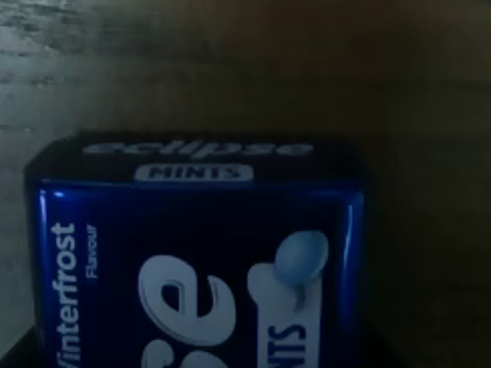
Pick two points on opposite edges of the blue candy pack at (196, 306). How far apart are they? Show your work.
Physical size ≈ 3.6 cm
Edge pixels: (37, 306), (355, 306)
Apparent size = 355 - 37 = 318 px
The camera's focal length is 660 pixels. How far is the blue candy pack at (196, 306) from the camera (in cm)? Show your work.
Depth = focal length × physical size / apparent size = 660 × 3.6 / 318 = 7.5 cm
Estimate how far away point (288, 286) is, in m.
0.074
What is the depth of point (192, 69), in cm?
9.3
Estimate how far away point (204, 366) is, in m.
0.076
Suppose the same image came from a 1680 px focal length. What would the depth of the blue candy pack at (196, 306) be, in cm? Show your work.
Depth = focal length × physical size / apparent size = 1680 × 3.6 / 318 = 19.0 cm
